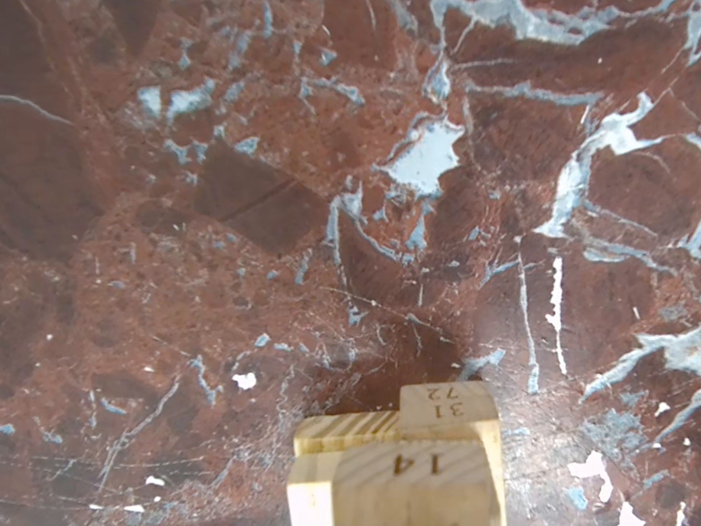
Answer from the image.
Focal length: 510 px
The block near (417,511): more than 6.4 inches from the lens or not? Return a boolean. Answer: False
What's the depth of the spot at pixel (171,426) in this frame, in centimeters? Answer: It's roughly 16 centimeters from the lens.
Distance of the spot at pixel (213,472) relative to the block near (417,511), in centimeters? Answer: Roughly 10 centimeters.
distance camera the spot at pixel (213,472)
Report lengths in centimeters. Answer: Its depth is about 16 centimeters.
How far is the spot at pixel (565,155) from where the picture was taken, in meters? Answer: Somewhere near 0.13 meters.
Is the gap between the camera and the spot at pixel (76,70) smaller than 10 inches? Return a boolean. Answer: True
